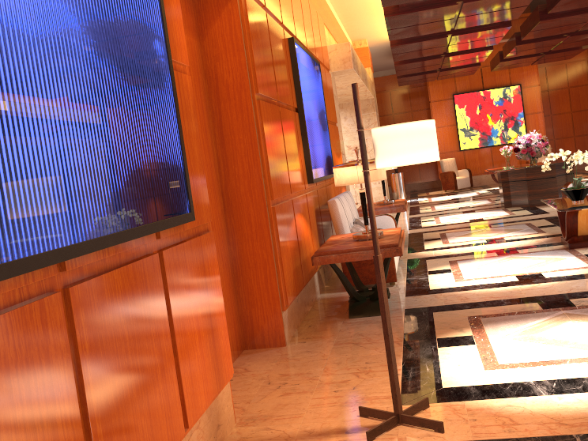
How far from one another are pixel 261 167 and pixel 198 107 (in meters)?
0.65

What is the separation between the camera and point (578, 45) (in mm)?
16878

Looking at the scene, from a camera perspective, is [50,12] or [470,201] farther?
[470,201]

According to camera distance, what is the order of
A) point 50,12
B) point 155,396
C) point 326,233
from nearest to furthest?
point 50,12 → point 155,396 → point 326,233

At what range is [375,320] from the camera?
5672mm

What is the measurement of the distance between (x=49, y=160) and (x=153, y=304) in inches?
36.0

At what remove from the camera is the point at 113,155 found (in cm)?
238

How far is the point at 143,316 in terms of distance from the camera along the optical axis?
102 inches

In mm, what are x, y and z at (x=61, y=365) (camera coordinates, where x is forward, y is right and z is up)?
(1987, -662, -413)

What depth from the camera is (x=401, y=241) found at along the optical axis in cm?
585

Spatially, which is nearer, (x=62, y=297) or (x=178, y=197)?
(x=62, y=297)

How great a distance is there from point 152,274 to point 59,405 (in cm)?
84

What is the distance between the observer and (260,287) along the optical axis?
5220 millimetres

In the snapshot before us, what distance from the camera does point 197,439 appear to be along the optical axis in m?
3.14

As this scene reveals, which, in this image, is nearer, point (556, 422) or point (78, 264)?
point (78, 264)

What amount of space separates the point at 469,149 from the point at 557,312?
1677 centimetres

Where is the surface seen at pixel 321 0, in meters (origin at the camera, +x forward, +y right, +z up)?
(10.82, 0.42, 3.42)

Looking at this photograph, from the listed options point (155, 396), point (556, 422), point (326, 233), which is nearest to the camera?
point (155, 396)

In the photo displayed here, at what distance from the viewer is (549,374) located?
3861 mm

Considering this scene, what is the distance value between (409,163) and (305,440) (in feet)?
4.62

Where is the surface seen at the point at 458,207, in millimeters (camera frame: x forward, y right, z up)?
(14991, 3506, 280)

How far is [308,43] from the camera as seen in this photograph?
27.6 ft

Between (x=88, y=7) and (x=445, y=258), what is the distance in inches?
260
